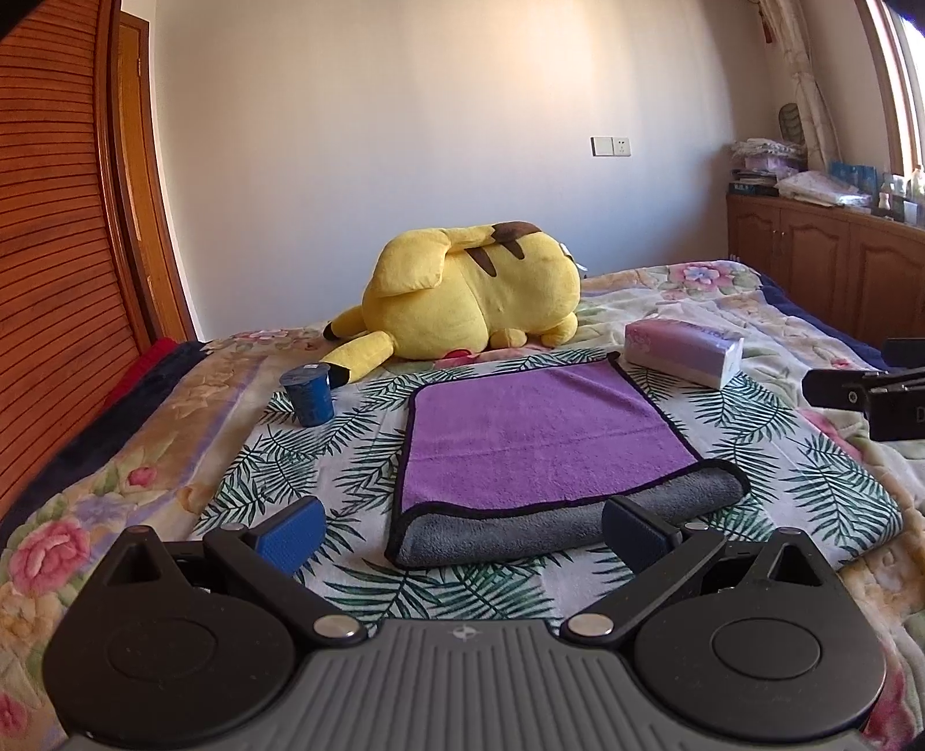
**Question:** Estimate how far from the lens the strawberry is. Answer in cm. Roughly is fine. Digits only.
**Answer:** Not in this picture

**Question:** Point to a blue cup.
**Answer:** (309, 396)

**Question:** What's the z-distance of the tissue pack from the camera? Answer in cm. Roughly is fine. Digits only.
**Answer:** 49

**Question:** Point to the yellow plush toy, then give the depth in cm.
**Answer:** (474, 294), 69 cm

